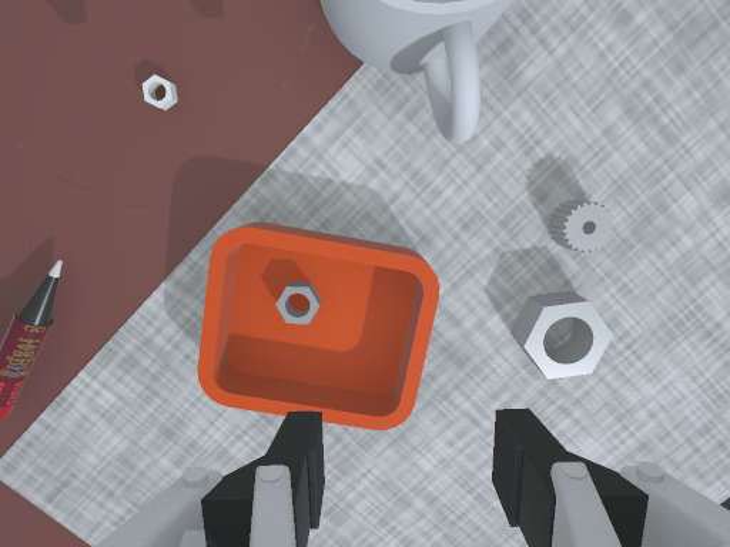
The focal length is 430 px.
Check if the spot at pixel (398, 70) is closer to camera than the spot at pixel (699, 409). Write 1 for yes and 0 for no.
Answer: 1
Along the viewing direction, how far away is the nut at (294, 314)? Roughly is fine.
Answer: Roughly 22 centimeters.
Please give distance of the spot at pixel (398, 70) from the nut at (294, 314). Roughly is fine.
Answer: Around 13 centimeters, point to point.
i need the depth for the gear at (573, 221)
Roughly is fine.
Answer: I'd say 20 centimeters.
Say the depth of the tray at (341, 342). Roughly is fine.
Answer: It's roughly 23 centimeters from the lens.
